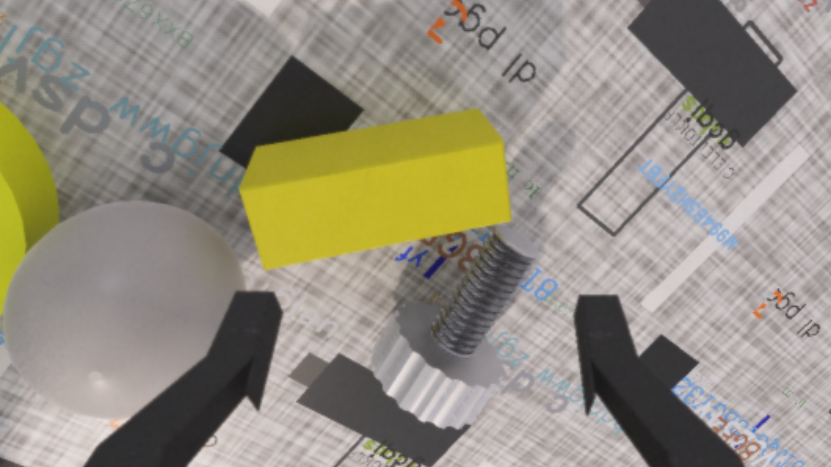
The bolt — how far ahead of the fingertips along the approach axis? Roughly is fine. 3 cm
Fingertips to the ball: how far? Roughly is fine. 8 cm
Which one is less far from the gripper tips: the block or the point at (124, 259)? the block
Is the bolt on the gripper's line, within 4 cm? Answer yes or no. no
